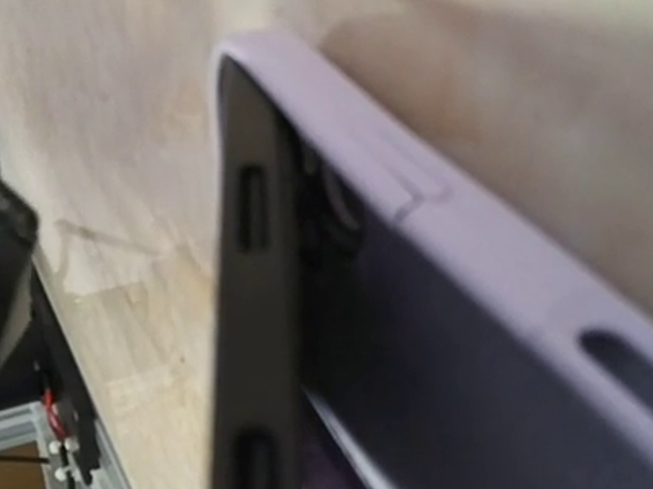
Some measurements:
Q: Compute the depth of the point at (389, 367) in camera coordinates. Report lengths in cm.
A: 11.5 cm
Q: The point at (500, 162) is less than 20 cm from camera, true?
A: Yes
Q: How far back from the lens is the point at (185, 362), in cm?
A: 25.1 cm
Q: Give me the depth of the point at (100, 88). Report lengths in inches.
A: 10.9 in
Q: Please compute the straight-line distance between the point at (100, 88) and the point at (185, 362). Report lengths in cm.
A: 10.0 cm
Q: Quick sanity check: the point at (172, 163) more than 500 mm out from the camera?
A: No
